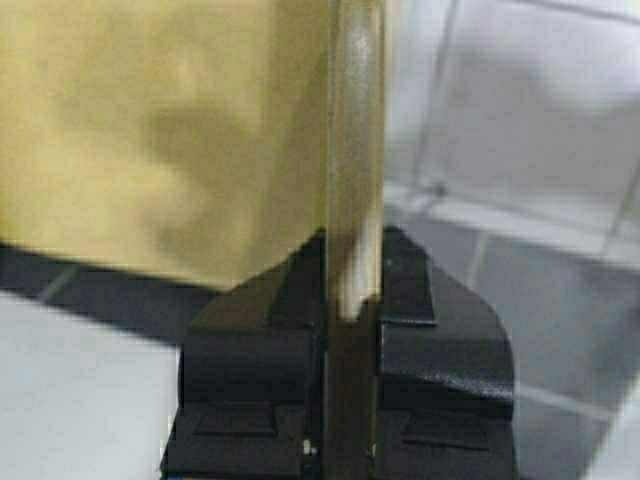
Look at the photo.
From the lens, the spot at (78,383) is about 972 millimetres away.
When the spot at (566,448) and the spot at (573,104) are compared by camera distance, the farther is the spot at (566,448).
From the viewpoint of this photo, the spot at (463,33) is 793 millimetres away.
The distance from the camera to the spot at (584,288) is 928 millimetres.
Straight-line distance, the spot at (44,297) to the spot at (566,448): 913 millimetres.
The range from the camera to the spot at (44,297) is 1064 millimetres.
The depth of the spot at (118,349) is 1028 millimetres.
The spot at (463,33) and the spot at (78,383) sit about 749 millimetres from each other.
